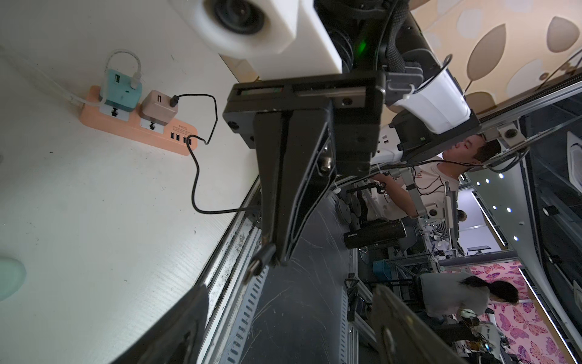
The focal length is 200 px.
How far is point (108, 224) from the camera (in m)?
0.277
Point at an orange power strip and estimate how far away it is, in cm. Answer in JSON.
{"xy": [108, 119], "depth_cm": 29.3}
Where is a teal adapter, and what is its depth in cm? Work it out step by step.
Position in the image: (124, 96)
Endpoints: (115, 107), (127, 75)
Size in the image = sqrt((127 - 115)^2 + (107 - 75)^2) = 34 px
Real size: about 4.8 cm
Depth = focal length * real size / size in the image = 200 * 4.8 / 34 = 28.2 cm
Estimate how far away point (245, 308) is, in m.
0.389
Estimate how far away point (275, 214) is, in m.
0.115
